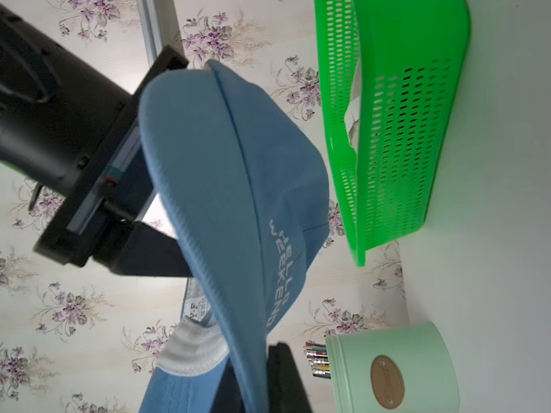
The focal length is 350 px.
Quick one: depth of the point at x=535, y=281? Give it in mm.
267mm.
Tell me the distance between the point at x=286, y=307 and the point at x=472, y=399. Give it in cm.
41.4cm.
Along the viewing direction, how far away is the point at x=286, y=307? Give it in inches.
5.0in.
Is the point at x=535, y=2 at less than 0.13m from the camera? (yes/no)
No.
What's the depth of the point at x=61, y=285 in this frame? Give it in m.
0.744m.
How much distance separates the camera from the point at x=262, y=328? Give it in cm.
8.0cm.
